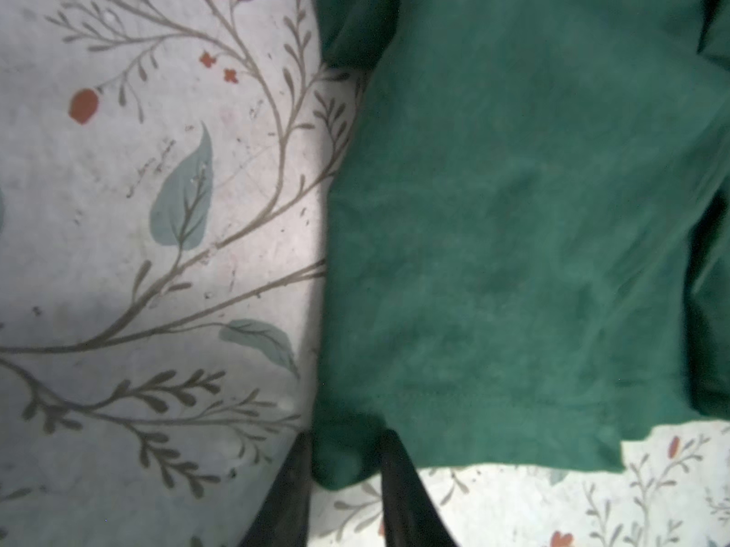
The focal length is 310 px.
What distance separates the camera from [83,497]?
3.02 inches

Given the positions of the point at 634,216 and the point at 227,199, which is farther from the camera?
the point at 634,216

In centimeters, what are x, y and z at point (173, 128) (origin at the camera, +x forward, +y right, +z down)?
(7.9, -5.2, -3.6)

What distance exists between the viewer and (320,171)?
9.3cm

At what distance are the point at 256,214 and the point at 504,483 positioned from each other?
133mm

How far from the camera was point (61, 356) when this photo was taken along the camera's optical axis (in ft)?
0.241

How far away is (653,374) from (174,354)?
0.595 ft

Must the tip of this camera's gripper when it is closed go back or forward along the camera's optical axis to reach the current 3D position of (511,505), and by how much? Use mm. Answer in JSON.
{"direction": "forward", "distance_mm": 34}

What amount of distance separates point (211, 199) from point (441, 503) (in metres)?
0.126

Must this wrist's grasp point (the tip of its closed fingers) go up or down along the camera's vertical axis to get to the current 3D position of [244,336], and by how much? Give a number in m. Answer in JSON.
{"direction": "up", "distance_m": 0.034}

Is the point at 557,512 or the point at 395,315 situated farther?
the point at 557,512

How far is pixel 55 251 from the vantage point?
0.072 metres

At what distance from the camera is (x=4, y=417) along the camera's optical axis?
7.0cm

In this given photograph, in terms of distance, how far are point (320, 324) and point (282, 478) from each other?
0.039m

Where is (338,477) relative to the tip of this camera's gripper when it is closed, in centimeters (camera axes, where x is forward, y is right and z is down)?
(0.3, -0.2, 0.9)

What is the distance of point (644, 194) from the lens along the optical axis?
0.352 feet

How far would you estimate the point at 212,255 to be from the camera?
84 mm

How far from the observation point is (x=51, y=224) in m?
0.071

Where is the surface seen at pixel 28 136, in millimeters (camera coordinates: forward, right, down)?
(69, -82, -31)

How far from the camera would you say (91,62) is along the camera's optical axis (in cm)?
7.2

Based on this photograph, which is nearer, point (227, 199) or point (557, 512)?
point (227, 199)

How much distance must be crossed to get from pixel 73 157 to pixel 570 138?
5.31 inches

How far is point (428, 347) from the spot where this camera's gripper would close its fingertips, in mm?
40

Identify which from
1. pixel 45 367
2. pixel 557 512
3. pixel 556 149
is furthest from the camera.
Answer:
pixel 557 512

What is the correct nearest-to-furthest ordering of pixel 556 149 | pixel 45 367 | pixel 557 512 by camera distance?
pixel 45 367 < pixel 556 149 < pixel 557 512

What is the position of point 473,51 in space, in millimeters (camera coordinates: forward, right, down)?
(82, 28, -54)

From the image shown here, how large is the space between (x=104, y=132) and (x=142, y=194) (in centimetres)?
1.6
